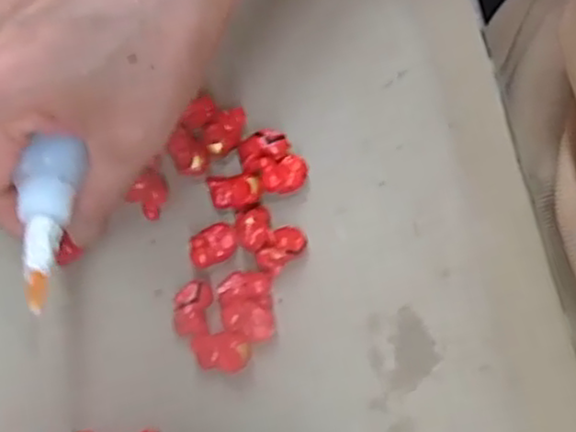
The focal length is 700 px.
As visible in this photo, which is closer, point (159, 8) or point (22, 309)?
point (159, 8)

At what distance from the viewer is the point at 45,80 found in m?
0.205

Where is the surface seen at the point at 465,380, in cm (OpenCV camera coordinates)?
(6.5, 5.9, 26.3)

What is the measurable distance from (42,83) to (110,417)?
0.125 metres

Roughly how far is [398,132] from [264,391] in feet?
0.380

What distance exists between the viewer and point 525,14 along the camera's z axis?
1.250 ft

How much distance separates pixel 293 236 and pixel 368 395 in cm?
6.5

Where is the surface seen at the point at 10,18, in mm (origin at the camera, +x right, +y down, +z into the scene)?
(-83, -60, 207)

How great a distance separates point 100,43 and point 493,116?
16.9cm

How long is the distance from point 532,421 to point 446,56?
0.497ft

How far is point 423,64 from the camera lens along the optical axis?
0.984 ft

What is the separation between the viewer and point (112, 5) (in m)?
0.210

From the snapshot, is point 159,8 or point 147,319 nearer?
point 159,8

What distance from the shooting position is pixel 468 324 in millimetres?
269

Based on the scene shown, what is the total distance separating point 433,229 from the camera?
0.917ft

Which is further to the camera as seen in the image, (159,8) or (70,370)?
(70,370)

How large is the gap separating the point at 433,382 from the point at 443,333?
0.018 m

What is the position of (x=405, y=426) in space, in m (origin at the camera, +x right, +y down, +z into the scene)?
(0.043, 0.075, 0.261)

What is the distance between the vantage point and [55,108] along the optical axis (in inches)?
8.30

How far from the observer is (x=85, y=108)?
21.4cm

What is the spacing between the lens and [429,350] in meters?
0.266
